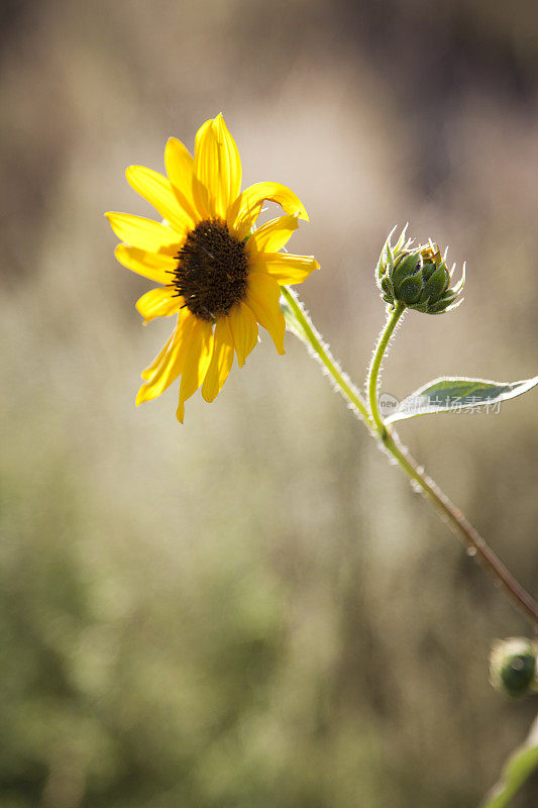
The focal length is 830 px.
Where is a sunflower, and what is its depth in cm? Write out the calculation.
Location: (209, 263)
Endpoints: (206, 399), (209, 120)
Span in pixels = √((209 - 206)² + (399 - 120)²) = 279 px
Real span ≈ 7.3 cm
Distance = focal length · real span / span in pixels = 830 · 7.3 / 279 = 21.7 cm
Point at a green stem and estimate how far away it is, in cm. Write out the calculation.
Location: (326, 357)
Endpoints: (281, 287), (371, 429)
Span in pixels = √((371 - 281)² + (429 - 287)²) = 168 px
Real span ≈ 4.2 cm
Distance = focal length · real span / span in pixels = 830 · 4.2 / 168 = 20.8 cm
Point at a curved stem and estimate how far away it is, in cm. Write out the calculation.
Location: (403, 453)
Endpoints: (285, 287), (536, 626)
Span in pixels = √((536 - 285)² + (626 - 287)²) = 422 px
Real span ≈ 10.7 cm
Distance = focal length · real span / span in pixels = 830 · 10.7 / 422 = 21.0 cm
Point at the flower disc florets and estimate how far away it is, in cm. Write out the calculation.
Location: (211, 270)
Endpoints: (209, 321), (214, 219)
Span in pixels = √((214 - 209)² + (321 - 219)²) = 102 px
Real span ≈ 2.7 cm
Distance = focal length · real span / span in pixels = 830 · 2.7 / 102 = 22.0 cm
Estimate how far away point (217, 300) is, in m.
0.222
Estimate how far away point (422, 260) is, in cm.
20.4
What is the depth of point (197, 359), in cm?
22.7
